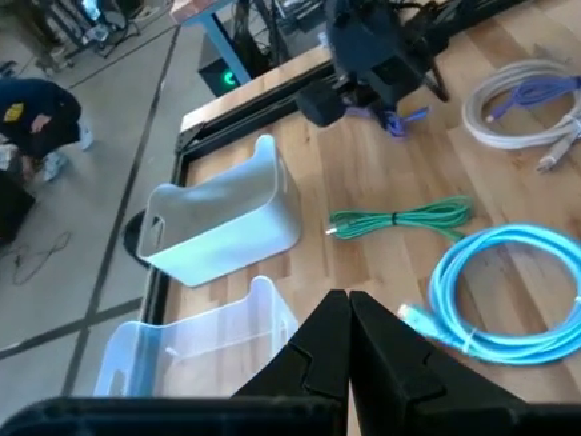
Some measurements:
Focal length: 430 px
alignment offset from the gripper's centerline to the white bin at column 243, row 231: left by 9.0cm and down by 9.9cm
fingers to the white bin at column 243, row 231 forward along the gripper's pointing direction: 36.9cm
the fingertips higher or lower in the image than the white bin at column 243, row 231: lower
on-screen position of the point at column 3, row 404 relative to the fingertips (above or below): below
